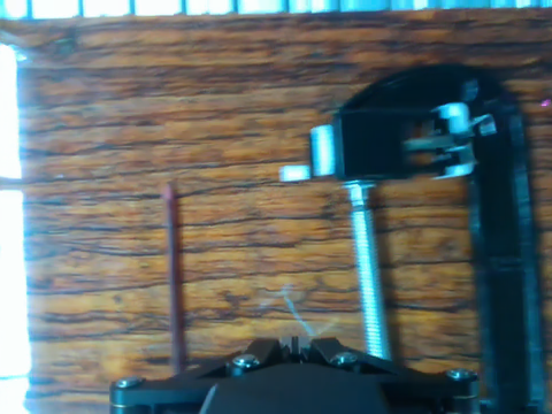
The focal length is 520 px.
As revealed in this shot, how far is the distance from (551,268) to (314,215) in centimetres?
18.8

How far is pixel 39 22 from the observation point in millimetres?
410

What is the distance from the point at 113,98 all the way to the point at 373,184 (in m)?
0.211

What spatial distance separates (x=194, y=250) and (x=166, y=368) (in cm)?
9.4

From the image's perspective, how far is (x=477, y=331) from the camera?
0.396m

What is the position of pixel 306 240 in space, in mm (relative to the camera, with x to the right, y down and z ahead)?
(24, 26, 402)

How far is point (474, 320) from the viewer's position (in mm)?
396

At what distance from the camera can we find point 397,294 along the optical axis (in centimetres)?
39.9

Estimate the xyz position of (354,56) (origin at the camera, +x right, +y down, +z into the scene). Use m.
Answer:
(0.061, -0.116, 0.398)

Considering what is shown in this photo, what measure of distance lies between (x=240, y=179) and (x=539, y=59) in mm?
249

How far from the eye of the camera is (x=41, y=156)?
0.411m

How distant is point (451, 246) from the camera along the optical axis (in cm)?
39.7

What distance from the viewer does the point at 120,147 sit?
408 mm

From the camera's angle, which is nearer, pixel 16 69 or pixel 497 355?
pixel 497 355

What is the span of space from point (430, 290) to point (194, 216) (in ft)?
0.629

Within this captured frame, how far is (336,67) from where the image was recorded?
39.9cm

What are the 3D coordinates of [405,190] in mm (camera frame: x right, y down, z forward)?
(101, -13, 398)

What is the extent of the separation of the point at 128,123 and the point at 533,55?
31.7cm

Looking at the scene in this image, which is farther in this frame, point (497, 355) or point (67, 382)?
point (67, 382)

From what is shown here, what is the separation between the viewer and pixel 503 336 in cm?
38.5
